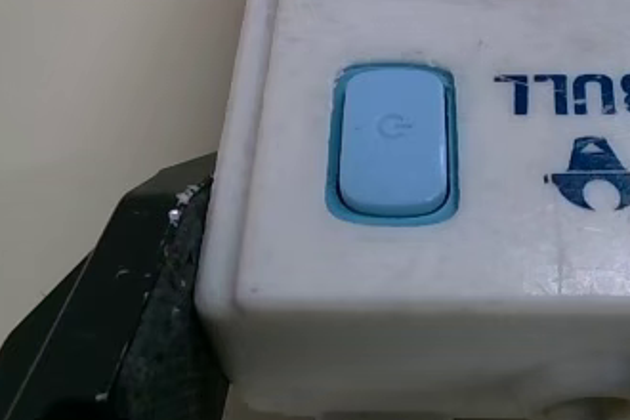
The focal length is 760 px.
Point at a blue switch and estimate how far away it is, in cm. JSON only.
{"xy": [392, 142], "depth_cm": 7.7}
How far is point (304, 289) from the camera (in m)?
0.068
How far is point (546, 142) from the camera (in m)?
0.079
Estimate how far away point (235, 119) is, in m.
0.080
